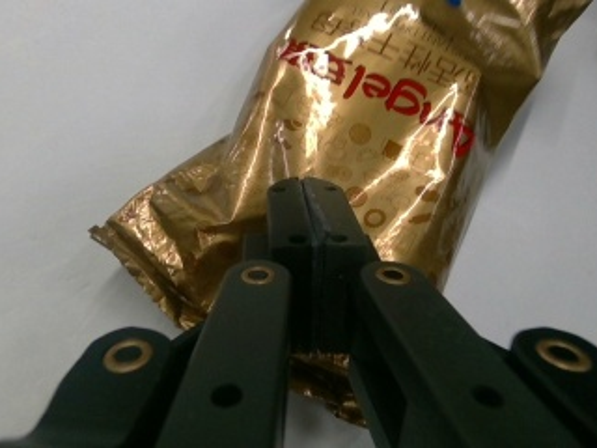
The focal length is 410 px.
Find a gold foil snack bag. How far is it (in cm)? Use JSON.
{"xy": [396, 81], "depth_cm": 11.3}
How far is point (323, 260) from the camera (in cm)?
7.9
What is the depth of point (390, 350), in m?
0.061
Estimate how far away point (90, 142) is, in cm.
15.0
